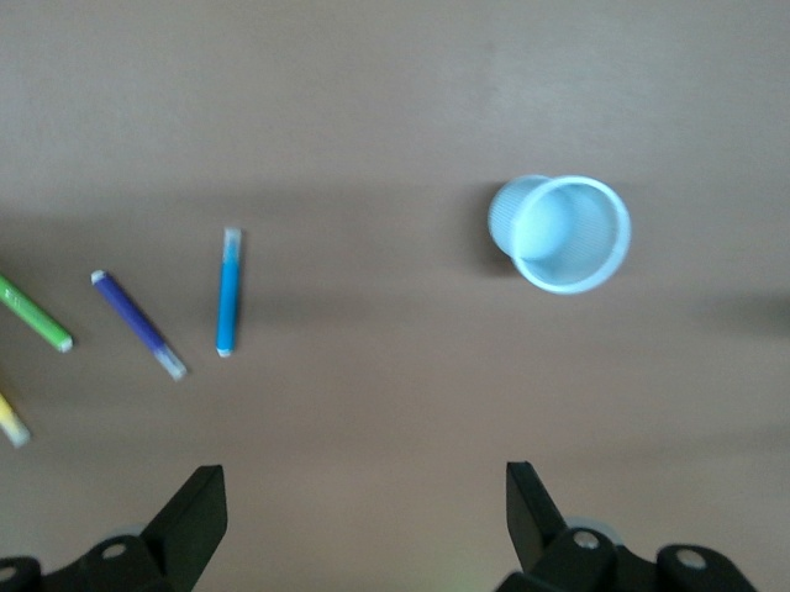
1. Suppose the camera were aimed squarely at the blue marker @ 103,280. Which way, right or left, should it pan to center the blue cup @ 563,227?
Right.
2. Should a person facing the camera turn right to look at the blue marker @ 103,280?
Yes.
3. If this image is rotated 90 degrees clockwise, would the blue cup @ 563,227 end up below or above the gripper?
Below.
